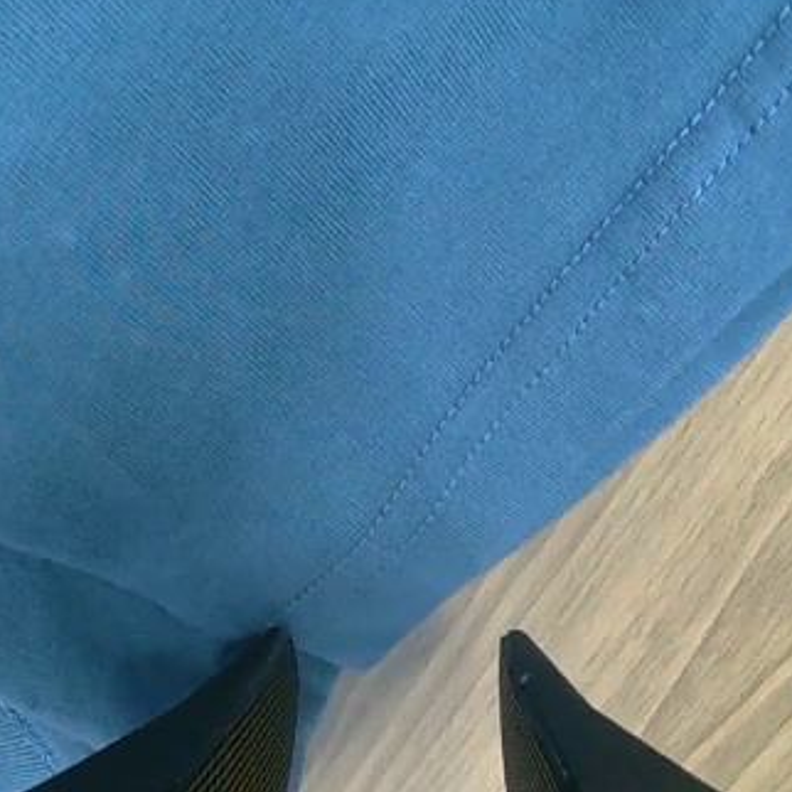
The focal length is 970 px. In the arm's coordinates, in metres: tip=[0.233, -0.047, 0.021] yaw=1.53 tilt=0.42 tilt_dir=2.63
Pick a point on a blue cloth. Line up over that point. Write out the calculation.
Blue cloth: pixel (134, 298)
Spot straight below the gripper: (384, 602)
Error right in the picture ≈ -0.031 m
Error up in the picture ≈ 0.053 m
Picture right, in the arm's axes = (cos(yaw), sin(yaw)) = (cos(1.53), sin(1.53)) = (0.041, 0.999)
Picture up, in the arm's axes = (-sin(yaw), cos(yaw)) = (-0.999, 0.041)
Move = error right * picture right + error up * picture up = -0.031 * (0.041, 0.999) + 0.053 * (-0.999, 0.041) = (-0.054, -0.029) m
Goal = tip + move = (0.233, -0.047) + (-0.054, -0.029) = (0.179, -0.076) m
Distance to move = sqrt((-0.054)^2 + (-0.029)^2) = 0.061 m
Lined up already (within 0.02 m)? 0.061 >= 0.02, so no
